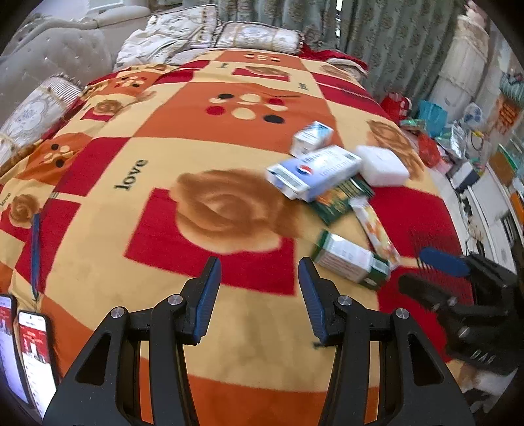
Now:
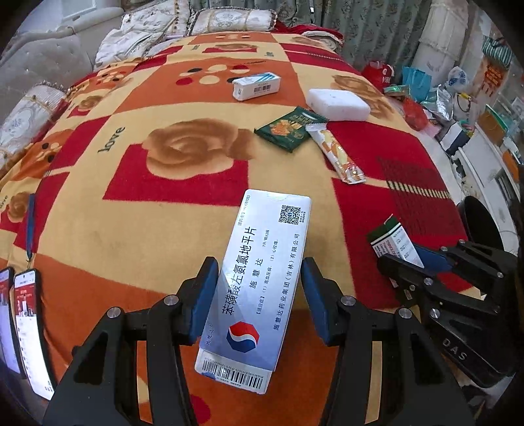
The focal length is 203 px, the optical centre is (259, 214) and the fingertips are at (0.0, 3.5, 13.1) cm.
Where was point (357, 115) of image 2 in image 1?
[397, 180]
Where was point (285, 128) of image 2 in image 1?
[329, 196]
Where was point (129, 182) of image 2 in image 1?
[155, 242]
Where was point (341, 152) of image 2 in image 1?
[383, 233]
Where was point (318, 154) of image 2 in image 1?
[362, 235]
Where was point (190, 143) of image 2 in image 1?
[229, 204]
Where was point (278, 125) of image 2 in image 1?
[323, 191]
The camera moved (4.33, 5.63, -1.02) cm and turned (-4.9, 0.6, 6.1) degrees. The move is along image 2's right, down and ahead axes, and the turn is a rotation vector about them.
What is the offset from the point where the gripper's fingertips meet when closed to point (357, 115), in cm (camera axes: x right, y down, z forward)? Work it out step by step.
Same point in image 1: (397, 180)
Lens distortion: too large to triangulate
Estimated depth ≈ 24.5 cm
Right of the camera ≈ 14.4 cm
Down from the camera ≈ -14.5 cm
Offset = (right, down, depth) - fingertips = (14.4, -14.5, 24.5) - (0.0, 3.5, 13.1) = (14.4, -18.0, 11.4) cm
Between the fingers? no
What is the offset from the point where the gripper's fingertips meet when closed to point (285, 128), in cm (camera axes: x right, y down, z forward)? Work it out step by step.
Same point in image 1: (329, 196)
Lens distortion: too large to triangulate
Estimated depth ≈ 21.5 cm
Right of the camera ≈ 3.0 cm
Down from the camera ≈ -9.8 cm
Offset = (right, down, depth) - fingertips = (3.0, -9.8, 21.5) - (0.0, 3.5, 13.1) = (3.0, -13.3, 8.4) cm
Between the fingers? no
